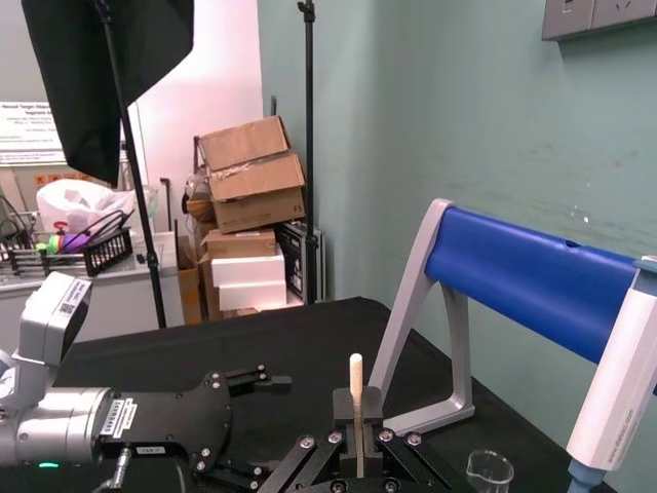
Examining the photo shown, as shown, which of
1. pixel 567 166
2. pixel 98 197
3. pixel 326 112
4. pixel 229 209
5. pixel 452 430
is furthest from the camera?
pixel 229 209

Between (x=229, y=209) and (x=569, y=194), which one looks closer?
(x=569, y=194)

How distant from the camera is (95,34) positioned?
3.083 ft

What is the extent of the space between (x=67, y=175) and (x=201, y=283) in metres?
0.84

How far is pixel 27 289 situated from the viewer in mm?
1044

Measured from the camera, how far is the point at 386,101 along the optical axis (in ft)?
3.94

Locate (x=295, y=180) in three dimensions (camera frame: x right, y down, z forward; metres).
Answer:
(-0.161, -0.315, 1.748)

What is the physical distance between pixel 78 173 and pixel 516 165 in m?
1.51

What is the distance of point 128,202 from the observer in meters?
1.24

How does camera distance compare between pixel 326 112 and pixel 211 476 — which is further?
pixel 326 112

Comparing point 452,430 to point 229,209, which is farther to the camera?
point 229,209

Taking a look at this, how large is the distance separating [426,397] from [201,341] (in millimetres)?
364

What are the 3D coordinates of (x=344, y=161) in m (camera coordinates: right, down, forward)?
(0.045, -0.343, 1.521)

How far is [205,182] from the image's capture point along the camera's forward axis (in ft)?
6.32

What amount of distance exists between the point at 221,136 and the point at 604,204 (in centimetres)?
142.6

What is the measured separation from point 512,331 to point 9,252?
1.29m

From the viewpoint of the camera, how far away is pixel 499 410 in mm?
512

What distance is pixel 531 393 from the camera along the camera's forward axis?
83.0cm

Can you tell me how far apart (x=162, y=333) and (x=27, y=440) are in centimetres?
39.8

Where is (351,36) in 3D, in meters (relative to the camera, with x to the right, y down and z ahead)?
(0.064, -0.724, 1.343)

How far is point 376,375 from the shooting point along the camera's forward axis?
0.43 meters

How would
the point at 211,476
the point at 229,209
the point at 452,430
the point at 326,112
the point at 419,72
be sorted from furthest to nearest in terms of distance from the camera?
the point at 229,209 > the point at 326,112 > the point at 419,72 > the point at 452,430 > the point at 211,476

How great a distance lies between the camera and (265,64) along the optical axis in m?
2.35
